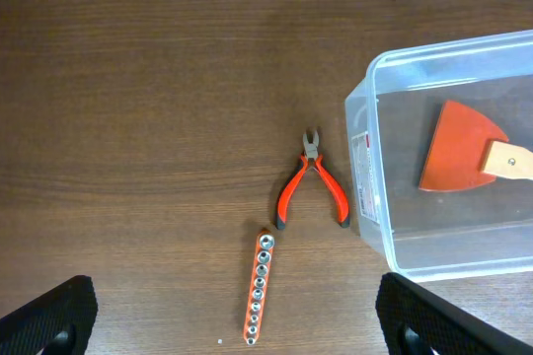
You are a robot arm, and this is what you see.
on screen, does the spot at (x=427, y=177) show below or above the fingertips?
above
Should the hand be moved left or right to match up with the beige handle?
right
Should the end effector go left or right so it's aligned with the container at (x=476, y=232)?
right
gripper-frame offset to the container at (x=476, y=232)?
26.2 cm right, 13.6 cm down, 21.8 cm forward
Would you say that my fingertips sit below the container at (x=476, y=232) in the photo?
yes
